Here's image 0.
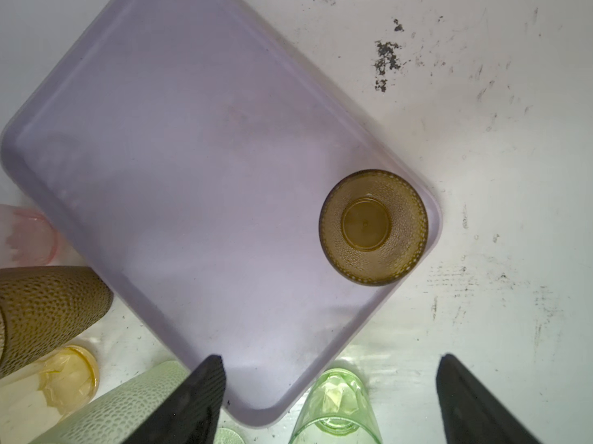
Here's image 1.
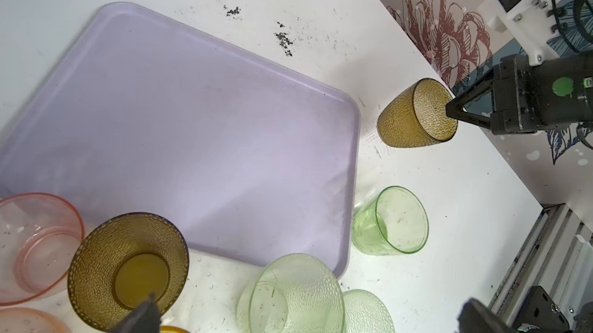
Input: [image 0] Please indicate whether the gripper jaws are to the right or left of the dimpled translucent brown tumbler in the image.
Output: right
